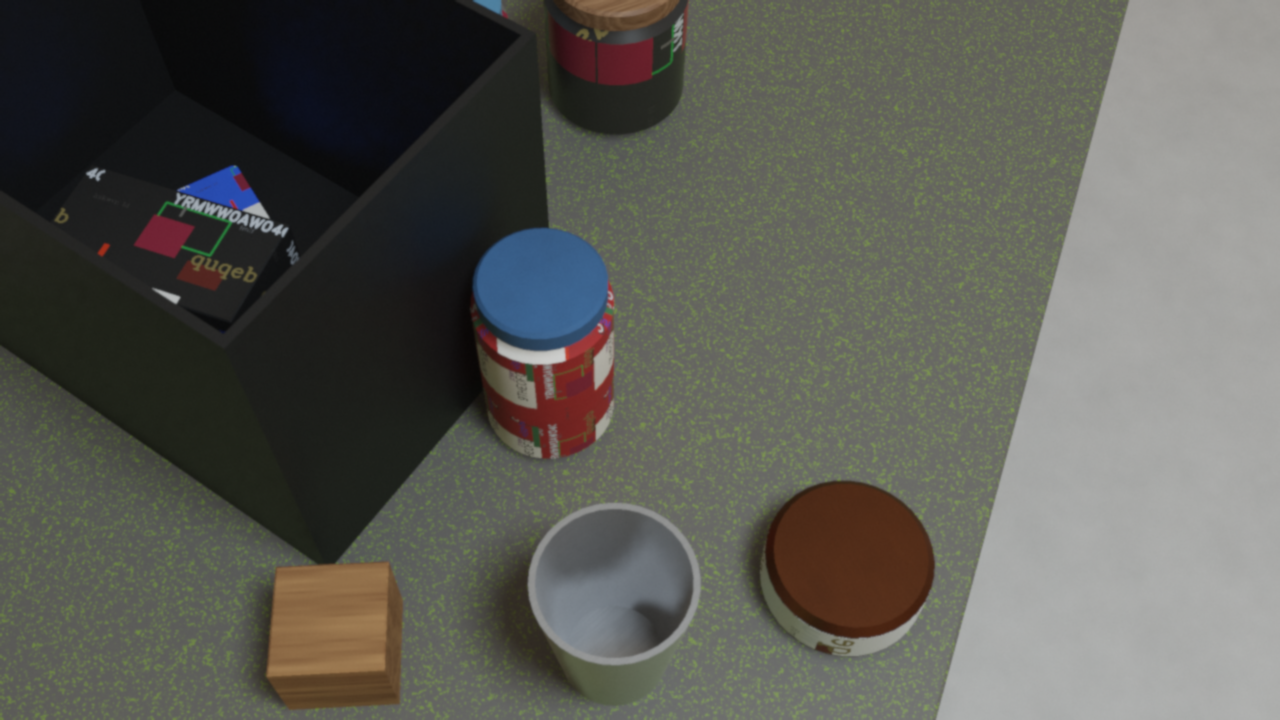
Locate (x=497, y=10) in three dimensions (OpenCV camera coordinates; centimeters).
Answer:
(-8.0, -19.6, 76.2)

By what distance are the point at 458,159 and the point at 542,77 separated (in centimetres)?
29.9

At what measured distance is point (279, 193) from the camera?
0.826 metres

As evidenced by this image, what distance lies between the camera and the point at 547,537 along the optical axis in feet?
2.003

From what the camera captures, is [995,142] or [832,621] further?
[995,142]

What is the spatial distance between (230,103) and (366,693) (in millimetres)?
387

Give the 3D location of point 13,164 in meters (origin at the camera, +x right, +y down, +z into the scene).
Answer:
(-0.361, -0.113, 0.781)

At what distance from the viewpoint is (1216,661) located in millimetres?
1363

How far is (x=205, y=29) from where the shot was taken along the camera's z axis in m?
0.779

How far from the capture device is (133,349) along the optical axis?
597 millimetres

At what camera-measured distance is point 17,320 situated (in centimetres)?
69.4

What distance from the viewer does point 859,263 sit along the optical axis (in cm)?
81.0

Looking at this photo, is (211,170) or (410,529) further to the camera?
(211,170)

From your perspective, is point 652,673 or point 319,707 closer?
point 652,673

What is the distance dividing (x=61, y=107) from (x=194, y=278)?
17.4 centimetres

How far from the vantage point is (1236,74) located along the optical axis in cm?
177.8

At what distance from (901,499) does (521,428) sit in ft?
0.681
